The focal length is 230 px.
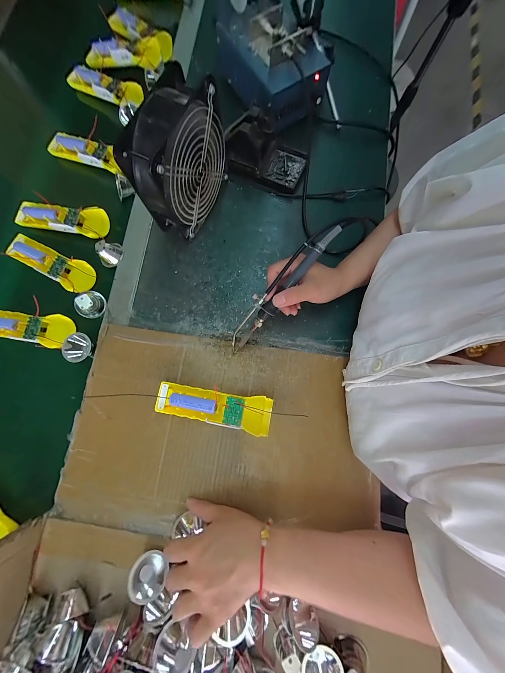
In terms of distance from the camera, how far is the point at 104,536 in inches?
11.81

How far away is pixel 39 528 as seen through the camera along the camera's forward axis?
29.0cm

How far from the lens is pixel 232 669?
0.778 ft

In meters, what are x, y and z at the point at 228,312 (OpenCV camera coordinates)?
(-0.038, -0.038, 0.366)

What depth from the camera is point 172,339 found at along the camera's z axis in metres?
0.35

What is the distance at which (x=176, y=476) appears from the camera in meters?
0.32

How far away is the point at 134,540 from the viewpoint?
29.9 centimetres

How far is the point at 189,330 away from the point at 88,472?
240 millimetres

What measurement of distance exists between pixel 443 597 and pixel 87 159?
67.4 cm

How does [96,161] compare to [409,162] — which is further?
[409,162]

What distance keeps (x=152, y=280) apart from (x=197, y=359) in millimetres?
151

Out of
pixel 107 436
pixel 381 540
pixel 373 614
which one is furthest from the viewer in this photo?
pixel 107 436

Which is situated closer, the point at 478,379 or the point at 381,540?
the point at 478,379

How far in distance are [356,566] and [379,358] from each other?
202 millimetres

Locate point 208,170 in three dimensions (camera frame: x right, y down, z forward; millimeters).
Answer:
(-62, -236, 324)

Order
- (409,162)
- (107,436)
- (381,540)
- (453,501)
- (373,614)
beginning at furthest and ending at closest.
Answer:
(409,162) > (107,436) > (381,540) > (373,614) > (453,501)

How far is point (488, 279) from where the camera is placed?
0.17 meters

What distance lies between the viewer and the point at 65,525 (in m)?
0.30

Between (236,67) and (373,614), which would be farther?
(236,67)

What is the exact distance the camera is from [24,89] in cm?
46.4

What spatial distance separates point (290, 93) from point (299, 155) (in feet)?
0.25

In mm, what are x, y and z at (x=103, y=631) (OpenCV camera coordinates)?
(-166, 329, 254)

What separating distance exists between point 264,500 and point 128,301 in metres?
0.36
